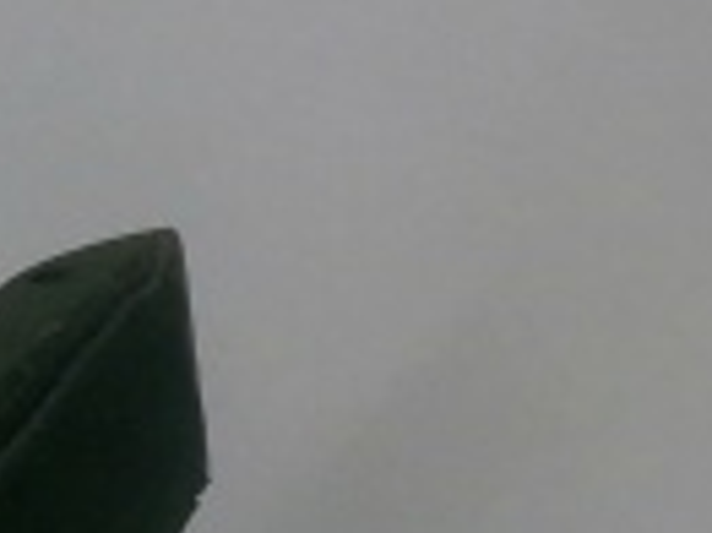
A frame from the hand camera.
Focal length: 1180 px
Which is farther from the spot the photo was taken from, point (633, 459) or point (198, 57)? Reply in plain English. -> My answer is point (198, 57).
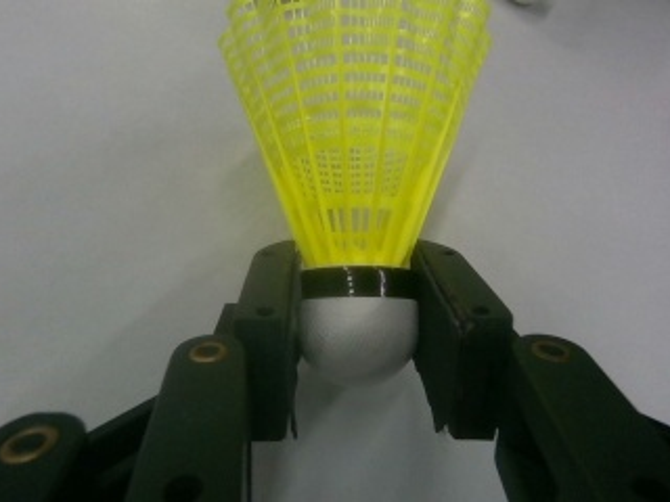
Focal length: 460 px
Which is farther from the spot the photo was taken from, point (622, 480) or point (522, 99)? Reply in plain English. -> My answer is point (522, 99).
